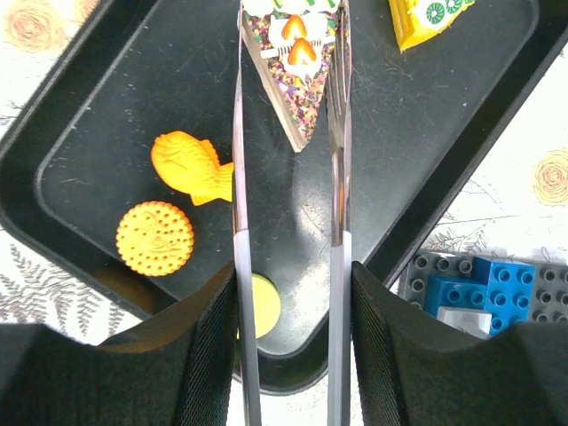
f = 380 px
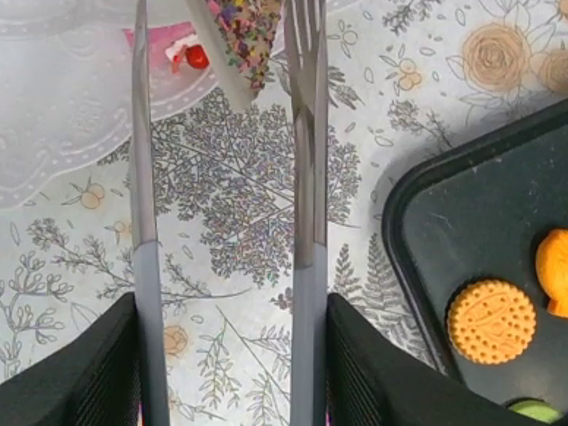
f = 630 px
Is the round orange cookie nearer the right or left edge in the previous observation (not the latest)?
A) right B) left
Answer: B
